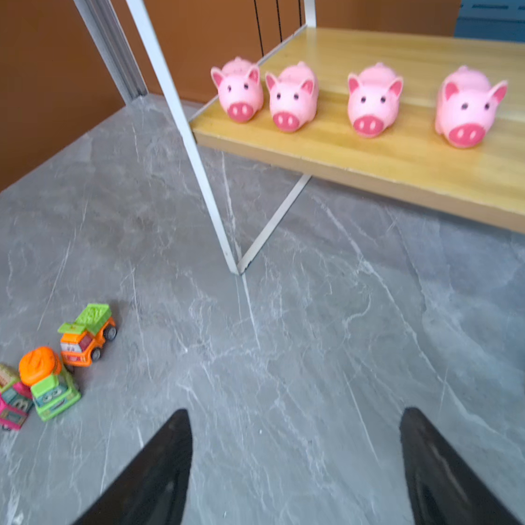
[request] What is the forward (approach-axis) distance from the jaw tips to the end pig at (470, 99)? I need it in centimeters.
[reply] 11.9 centimeters more.
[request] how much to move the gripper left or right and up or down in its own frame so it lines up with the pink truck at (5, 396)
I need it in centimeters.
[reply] In the gripper's own frame, pointing the fingers straight at the pink truck at (5, 396) calls for a shift of 24.0 centimeters to the left and 13.9 centimeters down.
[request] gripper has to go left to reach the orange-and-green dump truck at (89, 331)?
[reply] yes
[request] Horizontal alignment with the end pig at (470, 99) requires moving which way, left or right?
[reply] Right, as far as I can tell.
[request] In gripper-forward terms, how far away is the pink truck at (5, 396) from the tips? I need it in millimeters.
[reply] Roughly 122 millimeters.
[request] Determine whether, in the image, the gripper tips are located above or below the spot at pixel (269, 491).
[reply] The gripper tips appear above the spot at pixel (269, 491) in the image.
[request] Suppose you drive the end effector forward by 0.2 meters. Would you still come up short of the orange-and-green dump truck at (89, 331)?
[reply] no
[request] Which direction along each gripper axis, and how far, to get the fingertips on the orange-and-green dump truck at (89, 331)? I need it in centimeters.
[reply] Move 18.6 centimeters to the left, 11.1 centimeters down and 16.5 centimeters forward.
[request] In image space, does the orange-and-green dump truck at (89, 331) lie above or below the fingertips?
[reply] The orange-and-green dump truck at (89, 331) appears above the fingertips in the frame.
